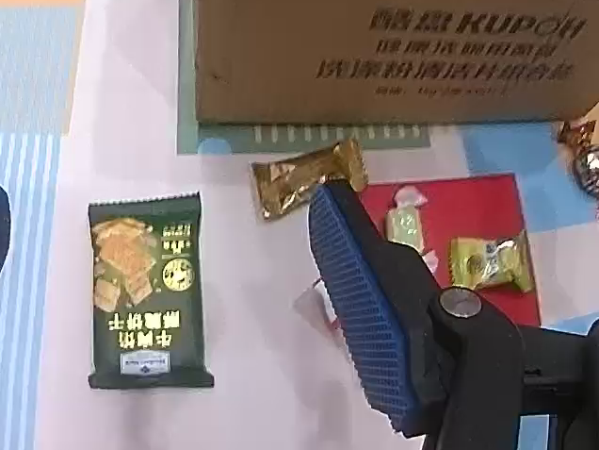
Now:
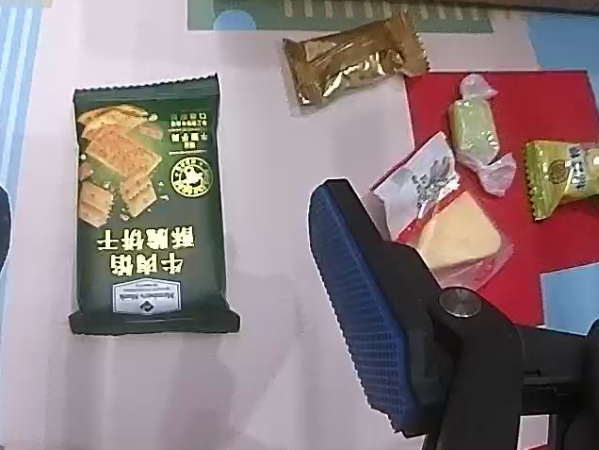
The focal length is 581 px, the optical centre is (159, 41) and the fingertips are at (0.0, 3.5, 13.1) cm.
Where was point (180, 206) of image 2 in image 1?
[170, 297]
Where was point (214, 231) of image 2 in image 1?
[195, 315]
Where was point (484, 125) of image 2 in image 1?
[413, 228]
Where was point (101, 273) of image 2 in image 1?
[111, 345]
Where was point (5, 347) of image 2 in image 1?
[40, 398]
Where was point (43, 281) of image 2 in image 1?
[69, 350]
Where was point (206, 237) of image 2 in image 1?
[189, 319]
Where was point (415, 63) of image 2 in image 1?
[358, 180]
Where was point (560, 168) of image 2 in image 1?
[478, 261]
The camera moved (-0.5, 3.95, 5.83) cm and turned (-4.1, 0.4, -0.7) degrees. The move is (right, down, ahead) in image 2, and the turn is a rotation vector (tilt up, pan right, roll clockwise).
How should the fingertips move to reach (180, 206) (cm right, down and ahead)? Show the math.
Match in image 1: (170, 297)
Lens distortion: too large to triangulate
Depth ≈ 17.7 cm
Right of the camera ≈ 0.7 cm
Down from the camera ≈ 5.2 cm
From the fingertips = (right, down, depth) − fingertips = (0.7, 5.2, 17.7) − (0.0, 3.5, 13.1) = (0.7, 1.7, 4.6) cm
Between the fingers? no
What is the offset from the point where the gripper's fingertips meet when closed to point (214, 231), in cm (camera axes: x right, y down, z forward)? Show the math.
Match in image 1: (195, 315)
Lens distortion: too large to triangulate
Depth ≈ 17.4 cm
Right of the camera ≈ 1.7 cm
Down from the camera ≈ 5.9 cm
From the fingertips = (right, down, depth) − fingertips = (1.7, 5.9, 17.4) − (0.0, 3.5, 13.1) = (1.7, 2.4, 4.3) cm
Between the fingers? no
